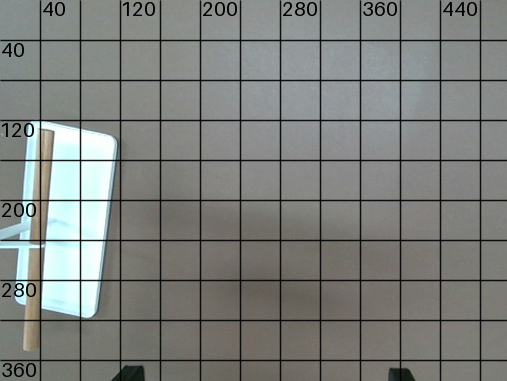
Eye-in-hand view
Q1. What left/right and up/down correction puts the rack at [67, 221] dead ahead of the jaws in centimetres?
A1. Left: 27.4 cm / up: 3.0 cm

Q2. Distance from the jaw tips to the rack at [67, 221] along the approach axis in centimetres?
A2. 35.1 cm

